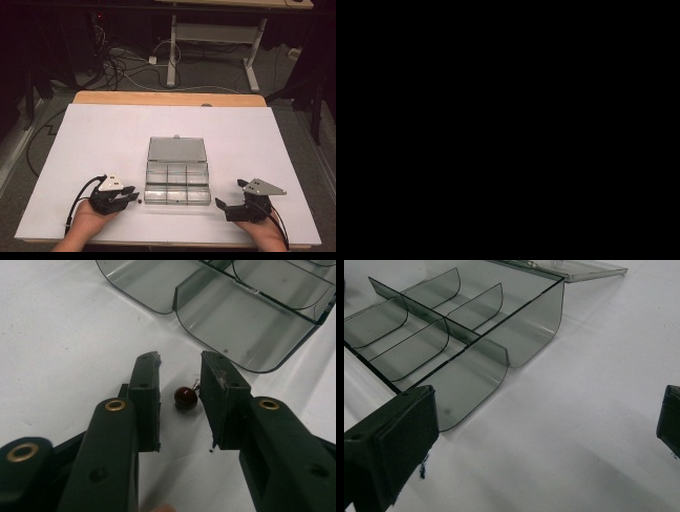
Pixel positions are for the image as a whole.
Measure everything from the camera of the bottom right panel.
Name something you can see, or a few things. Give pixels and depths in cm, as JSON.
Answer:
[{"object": "box", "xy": [464, 359], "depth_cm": 11.3}]

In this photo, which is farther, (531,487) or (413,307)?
(413,307)

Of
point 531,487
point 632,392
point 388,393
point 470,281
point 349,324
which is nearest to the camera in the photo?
point 531,487

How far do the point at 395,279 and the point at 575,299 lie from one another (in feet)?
0.688

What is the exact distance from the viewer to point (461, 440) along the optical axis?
0.129m

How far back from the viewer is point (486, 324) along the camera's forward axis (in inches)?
7.68

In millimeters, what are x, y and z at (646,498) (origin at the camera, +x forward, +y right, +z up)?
(99, 62, -51)

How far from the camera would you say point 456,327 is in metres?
0.160

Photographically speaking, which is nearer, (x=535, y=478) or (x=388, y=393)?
(x=535, y=478)

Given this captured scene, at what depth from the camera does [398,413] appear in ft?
0.212

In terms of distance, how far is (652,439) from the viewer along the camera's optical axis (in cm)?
11.7

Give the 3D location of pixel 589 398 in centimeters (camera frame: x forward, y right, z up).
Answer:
(13.8, 4.8, -0.7)

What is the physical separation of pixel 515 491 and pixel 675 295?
222 mm

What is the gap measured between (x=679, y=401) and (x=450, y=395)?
99 mm

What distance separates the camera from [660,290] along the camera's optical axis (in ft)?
0.685

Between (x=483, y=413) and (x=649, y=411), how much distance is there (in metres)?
0.098

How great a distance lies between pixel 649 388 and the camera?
0.137m

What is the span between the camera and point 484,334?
117 mm
